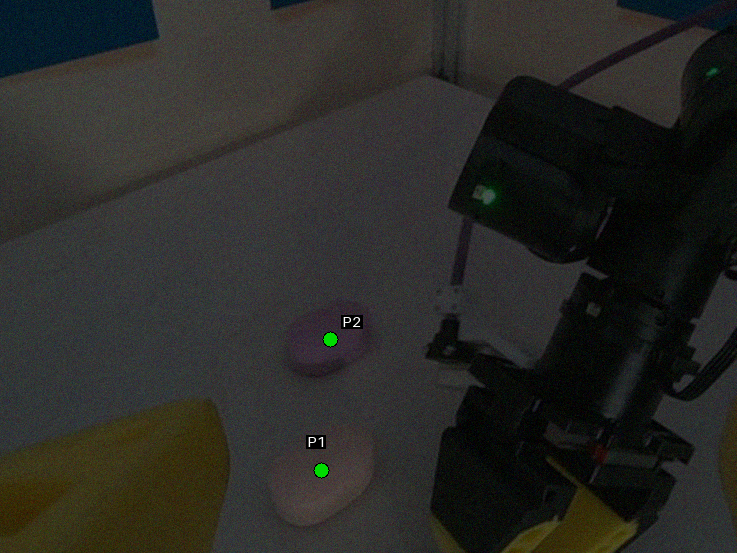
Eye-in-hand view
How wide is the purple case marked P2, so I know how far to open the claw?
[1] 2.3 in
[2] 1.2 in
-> [1]
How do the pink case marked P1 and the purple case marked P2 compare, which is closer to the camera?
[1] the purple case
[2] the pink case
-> [2]
